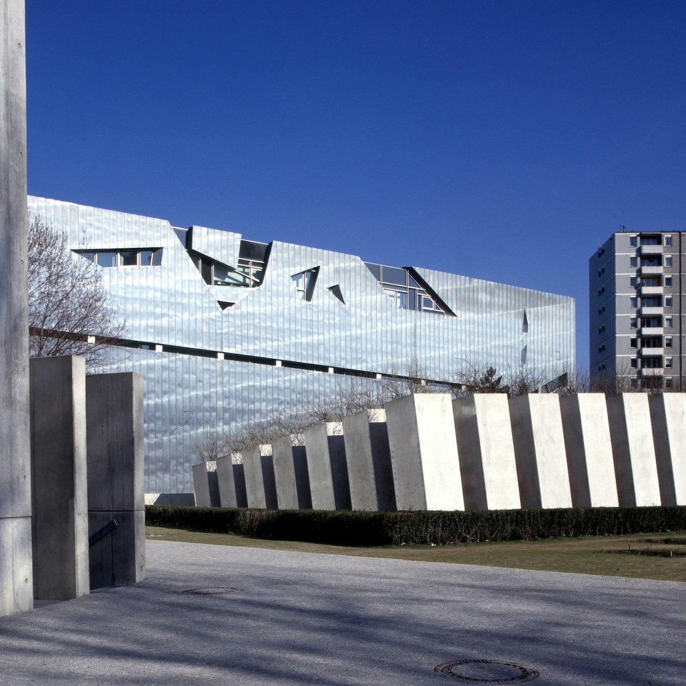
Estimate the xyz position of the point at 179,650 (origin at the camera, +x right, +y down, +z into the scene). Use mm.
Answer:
(-1265, 2373, 6195)

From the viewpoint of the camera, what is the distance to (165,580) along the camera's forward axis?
10.5m

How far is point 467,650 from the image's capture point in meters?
6.02

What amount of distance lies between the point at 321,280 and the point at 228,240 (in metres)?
7.21

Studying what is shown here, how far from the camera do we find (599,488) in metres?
21.4

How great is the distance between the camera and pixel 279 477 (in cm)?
2752

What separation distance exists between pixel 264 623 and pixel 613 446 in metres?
17.4

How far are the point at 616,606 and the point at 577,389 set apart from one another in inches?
1549

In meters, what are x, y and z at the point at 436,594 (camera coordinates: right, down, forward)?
(1.02, 2.74, 8.73)

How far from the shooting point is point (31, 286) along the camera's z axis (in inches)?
1071

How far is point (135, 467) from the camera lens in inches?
404

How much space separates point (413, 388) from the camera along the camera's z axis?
1679 inches

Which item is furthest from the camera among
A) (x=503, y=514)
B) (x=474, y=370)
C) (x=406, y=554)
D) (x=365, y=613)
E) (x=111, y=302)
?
(x=474, y=370)

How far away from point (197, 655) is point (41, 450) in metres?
4.34

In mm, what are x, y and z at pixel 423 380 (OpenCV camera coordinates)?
(5644, 2613, 55969)

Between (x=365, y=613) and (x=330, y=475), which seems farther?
(x=330, y=475)

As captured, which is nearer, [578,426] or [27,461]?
[27,461]

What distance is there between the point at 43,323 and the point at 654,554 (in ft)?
63.8

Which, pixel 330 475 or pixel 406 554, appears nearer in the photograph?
pixel 406 554

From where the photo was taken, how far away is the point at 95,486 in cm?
1038

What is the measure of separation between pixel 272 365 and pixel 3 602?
44785 millimetres

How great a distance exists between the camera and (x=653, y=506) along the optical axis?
67.5 feet

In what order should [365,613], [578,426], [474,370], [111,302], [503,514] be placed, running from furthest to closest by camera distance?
[474,370], [111,302], [578,426], [503,514], [365,613]
